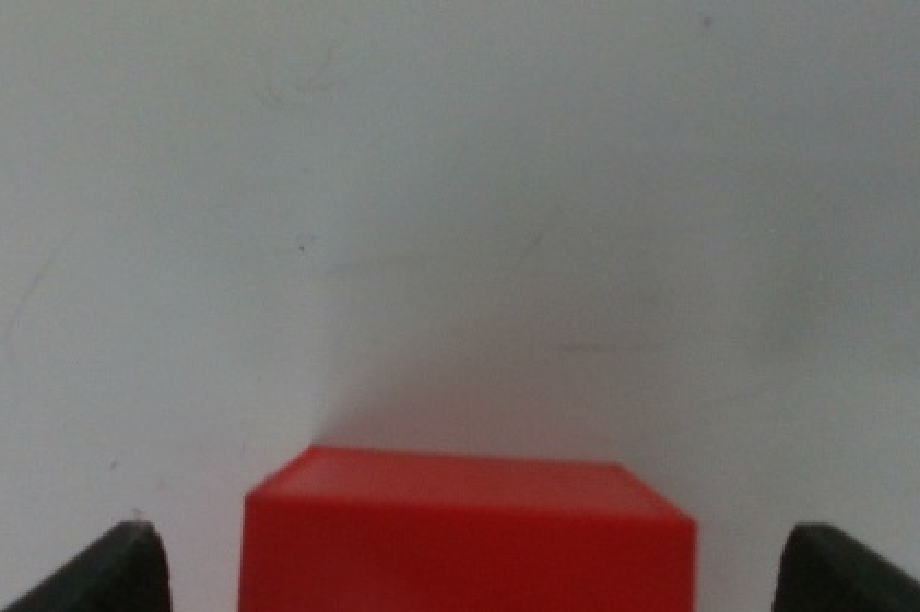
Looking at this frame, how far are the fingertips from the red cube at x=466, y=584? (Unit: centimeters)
Approximately 1.2 centimeters

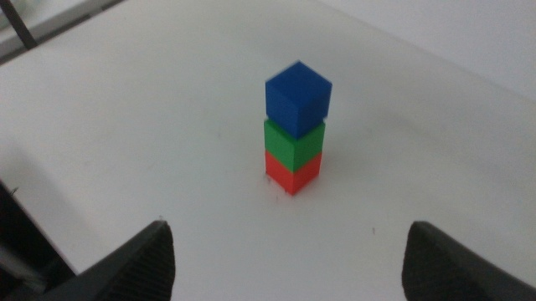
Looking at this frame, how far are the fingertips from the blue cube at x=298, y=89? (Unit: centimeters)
Approximately 26.7 centimeters

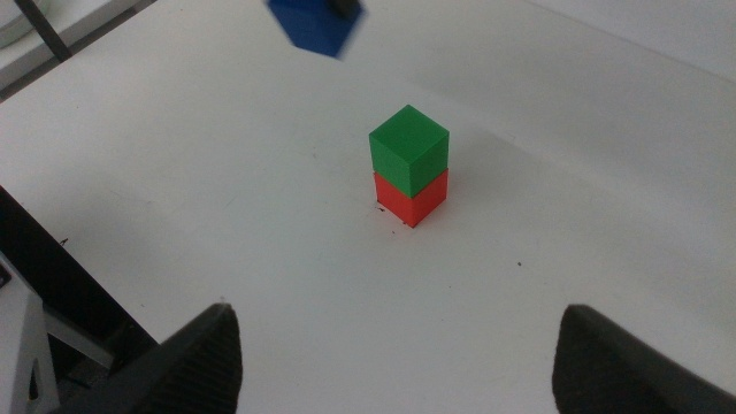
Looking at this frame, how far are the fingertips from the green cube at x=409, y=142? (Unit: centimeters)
Approximately 32.8 centimeters

